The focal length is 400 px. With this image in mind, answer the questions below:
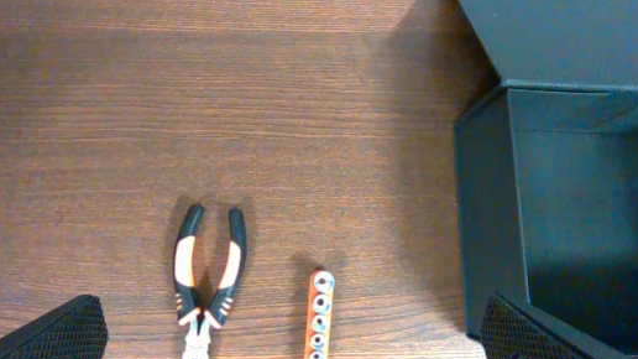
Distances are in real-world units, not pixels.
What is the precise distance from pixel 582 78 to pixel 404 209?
0.162 metres

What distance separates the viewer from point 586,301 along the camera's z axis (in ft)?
1.131

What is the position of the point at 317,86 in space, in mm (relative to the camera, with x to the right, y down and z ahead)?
(-2, -85, 364)

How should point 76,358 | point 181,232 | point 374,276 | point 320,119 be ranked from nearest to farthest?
1. point 76,358
2. point 181,232
3. point 374,276
4. point 320,119

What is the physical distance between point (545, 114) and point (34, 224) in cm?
42.9

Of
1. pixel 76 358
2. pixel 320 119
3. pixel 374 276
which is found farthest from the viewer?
pixel 320 119

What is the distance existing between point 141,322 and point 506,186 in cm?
28.9

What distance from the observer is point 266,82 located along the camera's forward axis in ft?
1.181

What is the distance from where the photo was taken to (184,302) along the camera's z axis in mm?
297

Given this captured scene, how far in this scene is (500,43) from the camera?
12.56 inches

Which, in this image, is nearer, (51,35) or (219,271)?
(219,271)

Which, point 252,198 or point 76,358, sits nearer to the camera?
point 76,358

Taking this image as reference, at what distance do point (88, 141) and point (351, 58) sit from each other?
245mm

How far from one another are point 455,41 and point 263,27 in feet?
0.600

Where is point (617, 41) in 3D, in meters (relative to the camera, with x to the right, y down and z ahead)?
(0.243, -0.113, 0.336)

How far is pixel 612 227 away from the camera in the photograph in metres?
0.361

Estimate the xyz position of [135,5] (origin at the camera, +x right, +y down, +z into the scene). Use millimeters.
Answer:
(-173, -164, 364)

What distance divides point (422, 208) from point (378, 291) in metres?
0.079

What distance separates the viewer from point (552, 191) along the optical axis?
36.2 centimetres

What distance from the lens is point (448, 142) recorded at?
36.4 centimetres

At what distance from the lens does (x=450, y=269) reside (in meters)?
0.340

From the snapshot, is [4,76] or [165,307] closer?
[165,307]

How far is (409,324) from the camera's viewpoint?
32.8 centimetres
